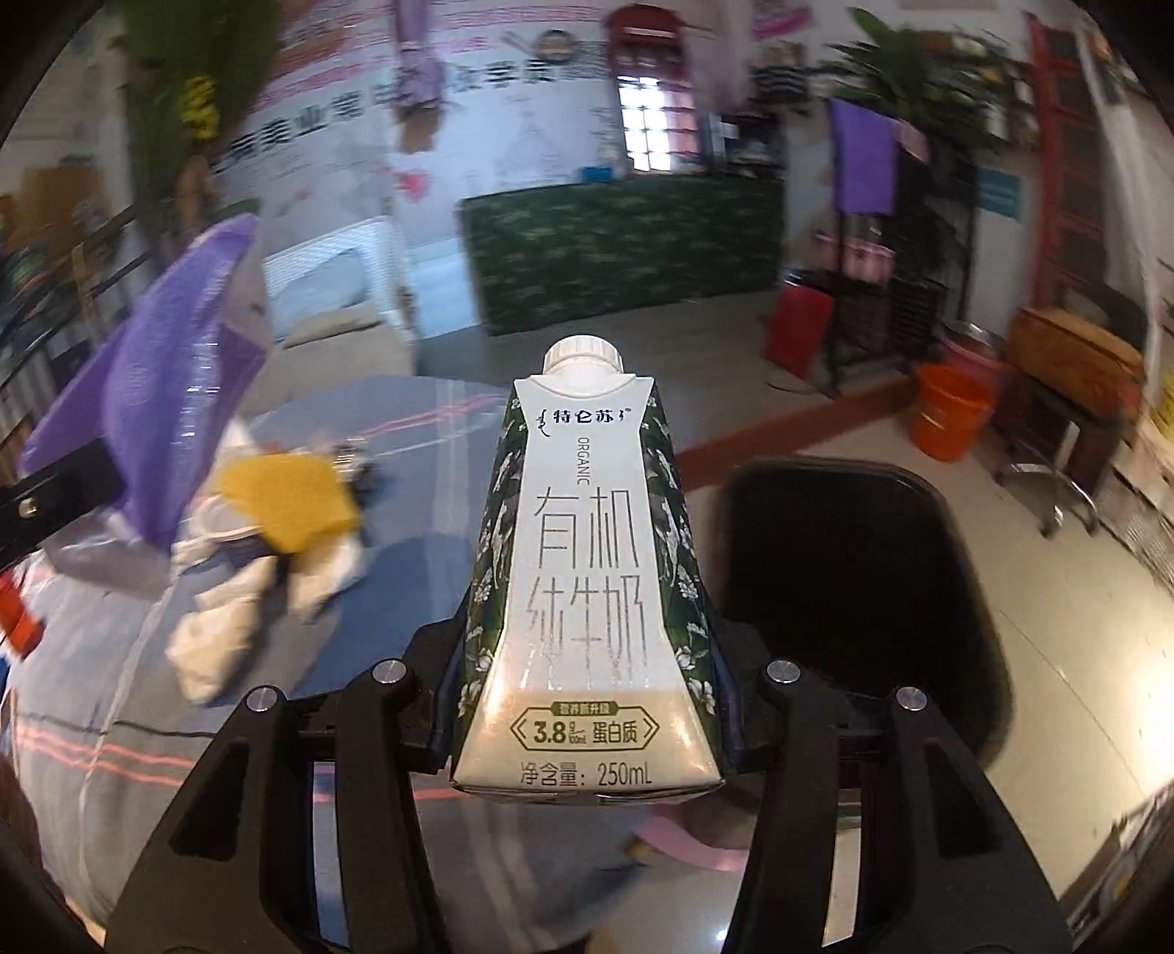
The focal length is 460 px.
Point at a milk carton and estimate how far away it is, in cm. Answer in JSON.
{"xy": [588, 660], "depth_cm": 7.4}
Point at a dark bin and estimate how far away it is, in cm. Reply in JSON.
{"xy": [850, 568], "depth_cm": 38.1}
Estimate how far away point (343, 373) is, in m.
1.245
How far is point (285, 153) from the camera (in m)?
1.580
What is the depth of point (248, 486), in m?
0.240
